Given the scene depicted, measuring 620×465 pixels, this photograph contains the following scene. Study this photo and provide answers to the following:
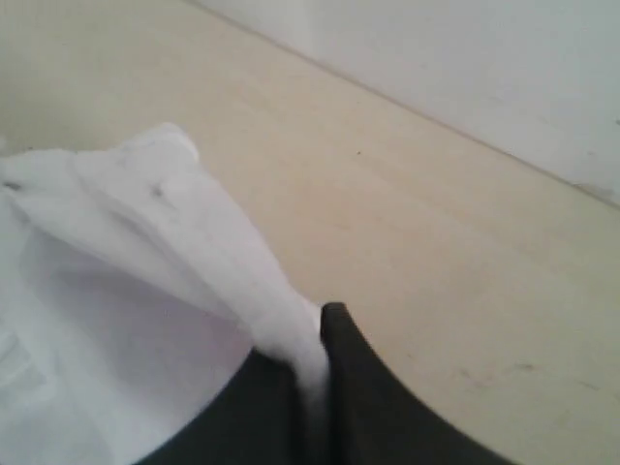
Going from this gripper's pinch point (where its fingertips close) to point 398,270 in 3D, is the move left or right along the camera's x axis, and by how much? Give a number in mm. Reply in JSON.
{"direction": "right", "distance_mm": 56}

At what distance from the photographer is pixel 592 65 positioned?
24.1 centimetres

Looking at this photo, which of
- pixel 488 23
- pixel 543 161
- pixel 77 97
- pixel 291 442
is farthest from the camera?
pixel 77 97

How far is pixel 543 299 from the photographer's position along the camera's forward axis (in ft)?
0.93

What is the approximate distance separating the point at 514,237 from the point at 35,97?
0.41m

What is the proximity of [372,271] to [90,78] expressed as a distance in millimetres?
305

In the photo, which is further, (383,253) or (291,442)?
(383,253)

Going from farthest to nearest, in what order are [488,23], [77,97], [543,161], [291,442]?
[77,97], [543,161], [488,23], [291,442]

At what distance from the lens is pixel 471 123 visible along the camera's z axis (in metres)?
0.33

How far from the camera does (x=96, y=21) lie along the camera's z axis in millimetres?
461

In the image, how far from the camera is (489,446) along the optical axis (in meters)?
0.25

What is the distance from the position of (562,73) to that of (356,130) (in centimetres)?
14.4

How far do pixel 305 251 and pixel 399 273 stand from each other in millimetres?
63

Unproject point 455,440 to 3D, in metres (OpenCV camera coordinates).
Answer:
(0.020, 0.030, 0.064)

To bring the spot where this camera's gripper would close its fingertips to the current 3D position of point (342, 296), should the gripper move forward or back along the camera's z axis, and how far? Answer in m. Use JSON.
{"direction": "forward", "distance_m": 0.181}

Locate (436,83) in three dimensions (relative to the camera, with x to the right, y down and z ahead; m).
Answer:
(0.086, -0.087, 0.325)

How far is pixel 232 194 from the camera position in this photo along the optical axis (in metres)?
0.35

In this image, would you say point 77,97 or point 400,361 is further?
point 77,97

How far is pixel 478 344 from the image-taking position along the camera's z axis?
27.7 centimetres

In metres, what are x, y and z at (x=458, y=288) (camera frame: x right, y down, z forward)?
(0.092, 0.047, 0.294)

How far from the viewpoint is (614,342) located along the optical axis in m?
0.27

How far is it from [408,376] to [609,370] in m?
0.11

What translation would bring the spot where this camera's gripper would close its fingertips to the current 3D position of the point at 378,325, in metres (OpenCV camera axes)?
(0.041, 0.035, 0.170)

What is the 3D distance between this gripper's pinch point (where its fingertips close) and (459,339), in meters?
0.19

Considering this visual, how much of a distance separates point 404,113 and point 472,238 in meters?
0.11

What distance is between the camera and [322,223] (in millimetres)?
327
